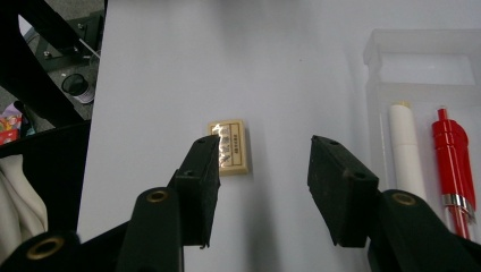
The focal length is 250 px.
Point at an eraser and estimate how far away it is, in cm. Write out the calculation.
Pixel: (227, 128)
Endpoints: (225, 121), (230, 175)
Span in the image = √((230 - 225)² + (175 - 121)²) = 54 px
True span ≈ 3.4 cm
Distance from the camera = focal length · true span / span in the image = 250 · 3.4 / 54 = 15.7 cm
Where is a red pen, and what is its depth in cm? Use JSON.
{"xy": [452, 141], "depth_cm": 13.6}
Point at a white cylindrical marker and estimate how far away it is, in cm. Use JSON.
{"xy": [410, 180], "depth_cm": 13.3}
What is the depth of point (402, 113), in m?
0.146
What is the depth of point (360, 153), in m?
0.151
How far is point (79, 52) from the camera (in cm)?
118.6
